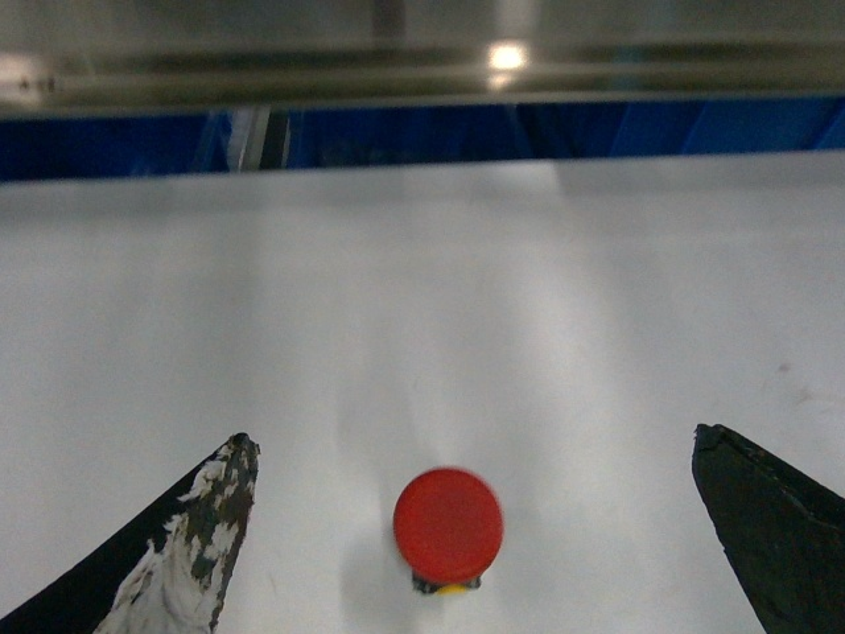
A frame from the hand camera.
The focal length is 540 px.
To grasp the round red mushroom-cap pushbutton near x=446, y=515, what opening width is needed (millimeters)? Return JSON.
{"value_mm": 36}
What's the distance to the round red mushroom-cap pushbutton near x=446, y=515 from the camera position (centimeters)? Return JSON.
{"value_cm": 18.0}
